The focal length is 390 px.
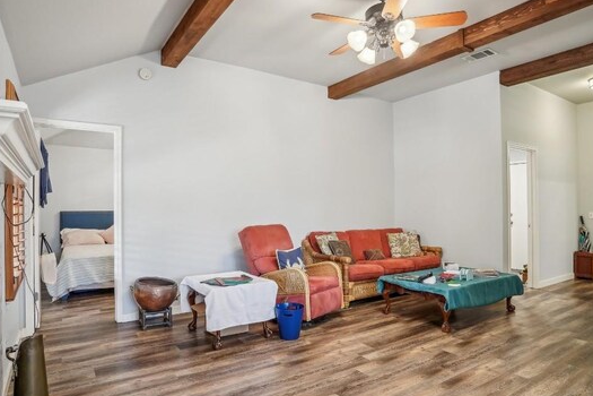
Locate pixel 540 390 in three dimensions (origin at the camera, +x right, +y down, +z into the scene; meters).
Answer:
(1.62, 1.28, 2.56)

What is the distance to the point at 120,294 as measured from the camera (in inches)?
161

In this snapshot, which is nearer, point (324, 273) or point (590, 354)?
point (590, 354)

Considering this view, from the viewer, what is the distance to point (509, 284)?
4267mm

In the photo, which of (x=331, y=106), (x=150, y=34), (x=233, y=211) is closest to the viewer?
(x=150, y=34)

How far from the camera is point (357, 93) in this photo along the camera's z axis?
5964 mm

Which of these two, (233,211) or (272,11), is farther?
(233,211)

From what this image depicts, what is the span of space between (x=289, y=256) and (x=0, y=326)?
2666mm

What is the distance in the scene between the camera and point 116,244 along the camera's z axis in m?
4.11

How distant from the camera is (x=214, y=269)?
15.3ft

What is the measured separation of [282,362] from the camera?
120 inches

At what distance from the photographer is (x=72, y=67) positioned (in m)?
3.78

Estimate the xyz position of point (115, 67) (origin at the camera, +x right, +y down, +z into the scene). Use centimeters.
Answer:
(-193, -139, 415)

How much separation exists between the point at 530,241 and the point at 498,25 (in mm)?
3461

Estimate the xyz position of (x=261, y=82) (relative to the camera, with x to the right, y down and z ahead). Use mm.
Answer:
(-463, -1527, 5122)

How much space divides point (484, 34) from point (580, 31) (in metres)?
1.15

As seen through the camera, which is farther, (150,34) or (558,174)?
(558,174)

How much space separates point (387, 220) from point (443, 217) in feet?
3.04

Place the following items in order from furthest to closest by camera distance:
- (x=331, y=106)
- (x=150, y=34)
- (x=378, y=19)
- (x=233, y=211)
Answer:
(x=331, y=106) → (x=233, y=211) → (x=150, y=34) → (x=378, y=19)

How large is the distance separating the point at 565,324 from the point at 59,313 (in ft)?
18.3

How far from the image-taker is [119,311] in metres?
4.11

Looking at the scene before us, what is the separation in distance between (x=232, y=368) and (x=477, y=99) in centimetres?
470

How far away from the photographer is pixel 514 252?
21.6 feet
